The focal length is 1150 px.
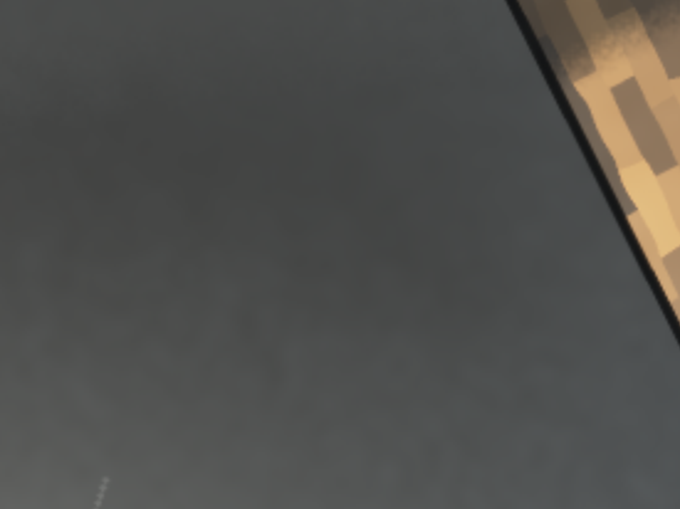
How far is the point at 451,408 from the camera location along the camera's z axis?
15.0 centimetres

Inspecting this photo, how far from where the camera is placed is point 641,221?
90.1cm

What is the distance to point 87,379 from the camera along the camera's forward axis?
0.492 feet

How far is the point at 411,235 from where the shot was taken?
149mm

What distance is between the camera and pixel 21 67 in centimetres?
14.8
